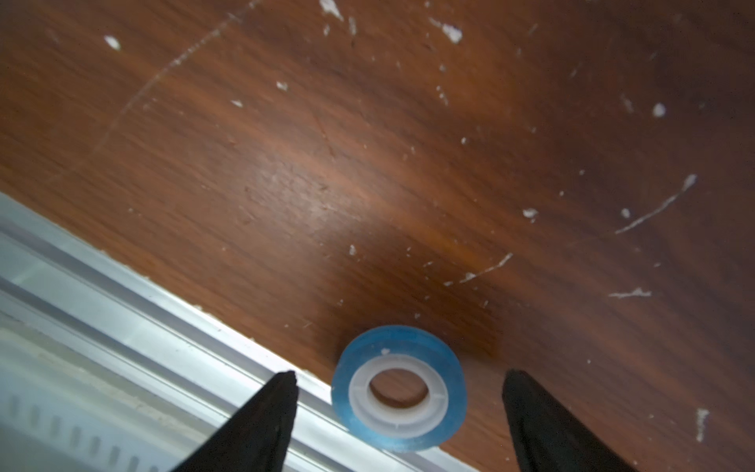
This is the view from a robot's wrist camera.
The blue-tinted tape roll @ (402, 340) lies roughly 1.6 cm from the fingertips.
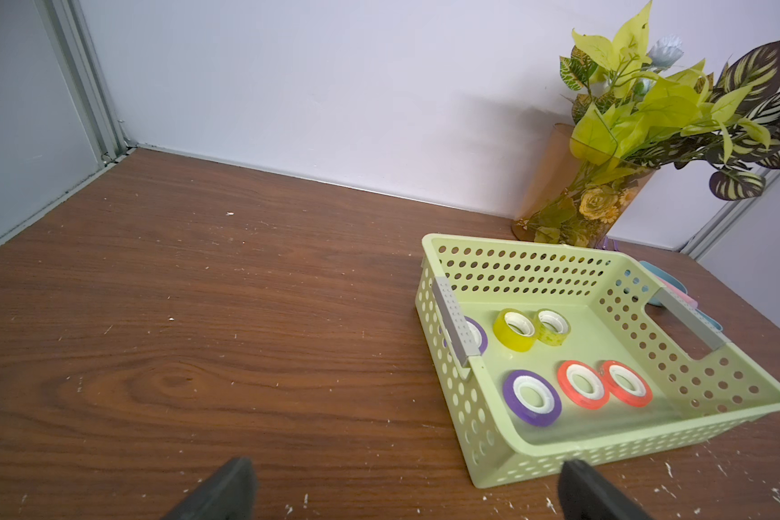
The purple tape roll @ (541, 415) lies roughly 23.2 cm from the fingertips.
